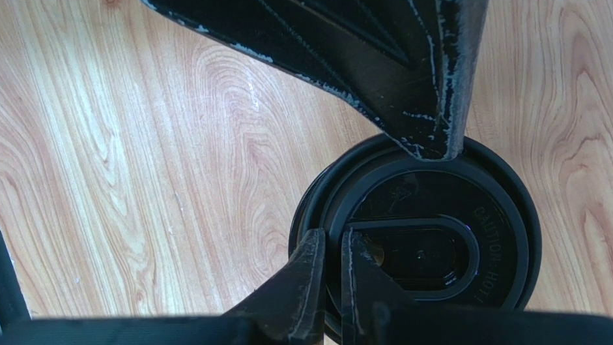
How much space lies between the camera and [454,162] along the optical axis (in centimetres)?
14.0

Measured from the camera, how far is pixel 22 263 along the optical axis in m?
0.28

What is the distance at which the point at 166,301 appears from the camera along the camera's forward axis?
0.27 m

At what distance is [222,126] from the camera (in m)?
0.26

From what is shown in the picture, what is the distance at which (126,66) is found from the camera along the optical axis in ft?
0.88

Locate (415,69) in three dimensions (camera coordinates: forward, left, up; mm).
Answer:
(77, -20, 19)

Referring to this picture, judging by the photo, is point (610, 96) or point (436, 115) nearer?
point (436, 115)

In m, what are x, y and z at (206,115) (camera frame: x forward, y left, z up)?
(0.263, 0.061, 0.035)

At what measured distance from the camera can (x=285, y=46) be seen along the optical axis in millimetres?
87

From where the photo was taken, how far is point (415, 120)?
0.300ft

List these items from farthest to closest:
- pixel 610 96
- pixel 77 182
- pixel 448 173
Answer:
pixel 77 182 → pixel 610 96 → pixel 448 173

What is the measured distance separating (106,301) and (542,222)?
10.98 inches

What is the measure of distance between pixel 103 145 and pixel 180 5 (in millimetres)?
218

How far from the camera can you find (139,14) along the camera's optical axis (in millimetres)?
265

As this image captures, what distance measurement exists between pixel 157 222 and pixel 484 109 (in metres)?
0.21

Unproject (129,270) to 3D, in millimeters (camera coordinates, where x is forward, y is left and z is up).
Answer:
(271, 112, -63)

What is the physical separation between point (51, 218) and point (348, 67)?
0.26 meters

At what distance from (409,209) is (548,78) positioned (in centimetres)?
16.3

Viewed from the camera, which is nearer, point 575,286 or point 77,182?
point 575,286

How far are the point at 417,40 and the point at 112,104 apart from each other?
242mm

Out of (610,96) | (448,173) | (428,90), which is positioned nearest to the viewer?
(428,90)

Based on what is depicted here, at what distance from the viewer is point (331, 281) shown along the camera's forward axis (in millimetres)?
136

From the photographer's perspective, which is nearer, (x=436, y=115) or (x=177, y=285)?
(x=436, y=115)
